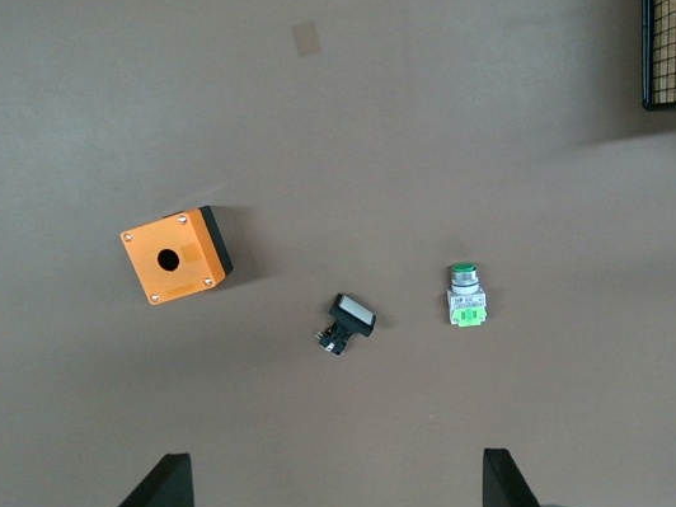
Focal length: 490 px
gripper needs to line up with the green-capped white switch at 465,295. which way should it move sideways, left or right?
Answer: right
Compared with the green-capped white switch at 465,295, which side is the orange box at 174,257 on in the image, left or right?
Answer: left
